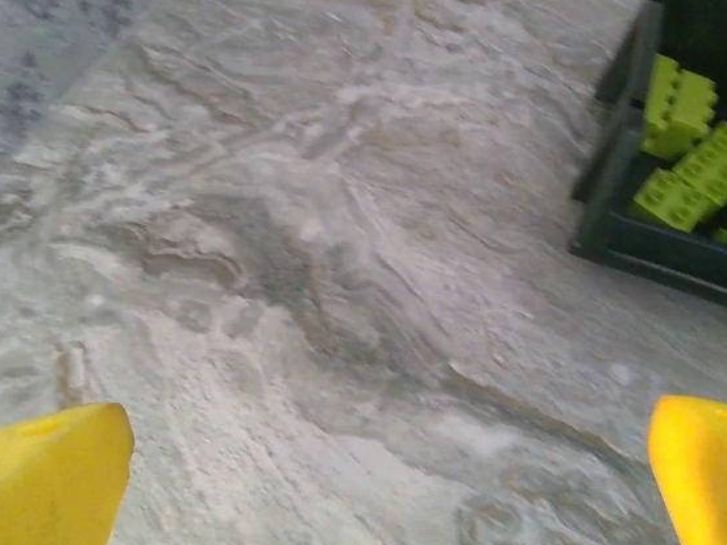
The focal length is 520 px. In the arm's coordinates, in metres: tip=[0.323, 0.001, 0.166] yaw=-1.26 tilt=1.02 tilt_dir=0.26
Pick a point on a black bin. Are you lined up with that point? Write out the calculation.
Black bin: at (676, 263)
Where the gripper would land if it went straight down: (353, 507)
Error right in the image ≈ 0.151 m
Error up in the image ≈ 0.104 m
Image right, in the arm's axes = (cos(yaw), sin(yaw)) = (cos(-1.26), sin(-1.26)) = (0.306, -0.952)
Image up, in the arm's axes = (-sin(yaw), cos(yaw)) = (0.952, 0.306)
Move = error right × image right + error up × image up = 0.151 × (0.306, -0.952) + 0.104 × (0.952, 0.306) = (0.145, -0.112) m
Target = tip + move = (0.323, 0.001) + (0.145, -0.112) = (0.468, -0.111) m
Distance to move = √(0.145² + (-0.112)²) = 0.183 m
Lined up (within 0.02 m)? 0.183 ≥ 0.02, so no
